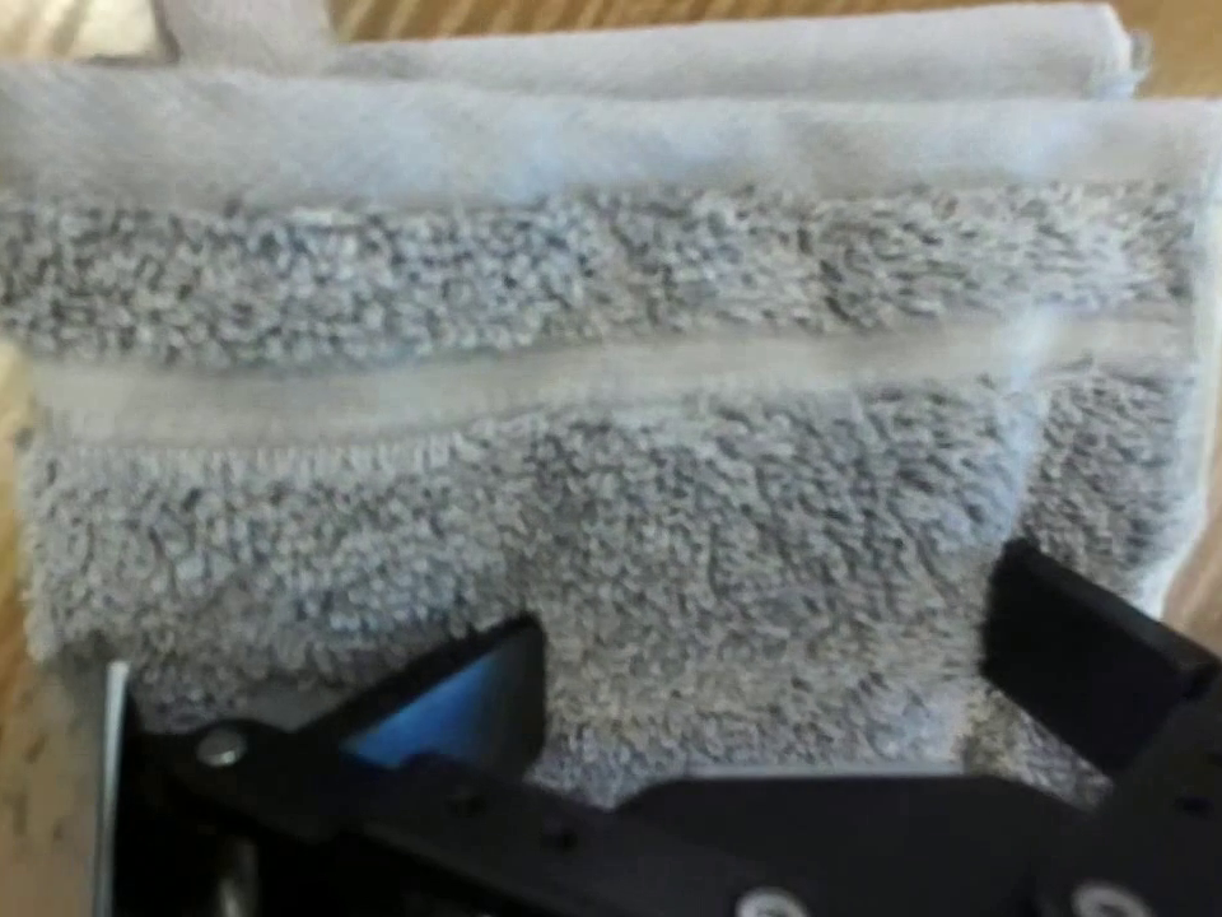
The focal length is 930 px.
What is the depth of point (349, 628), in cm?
12.7
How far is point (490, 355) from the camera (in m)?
0.124
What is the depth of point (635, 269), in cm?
12.4
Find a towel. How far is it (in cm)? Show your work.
Pixel: (639, 497)
Endpoints: (34, 399), (1215, 405)
Apparent size = √((1215 − 34)² + (405 − 399)²) = 1181 px
Physical size ≈ 16.6 cm
Depth = focal length × physical size / apparent size = 930 × 16.6 / 1181 = 13.1 cm
